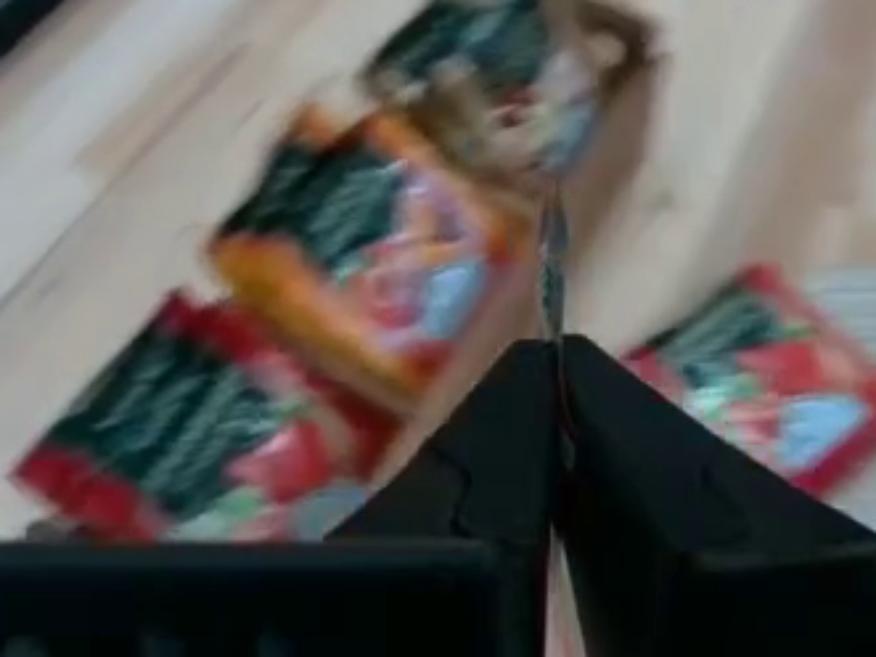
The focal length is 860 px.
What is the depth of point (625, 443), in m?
0.07
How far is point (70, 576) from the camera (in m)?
0.04
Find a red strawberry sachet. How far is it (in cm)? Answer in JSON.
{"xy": [763, 369], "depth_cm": 27.8}
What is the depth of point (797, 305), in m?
0.29
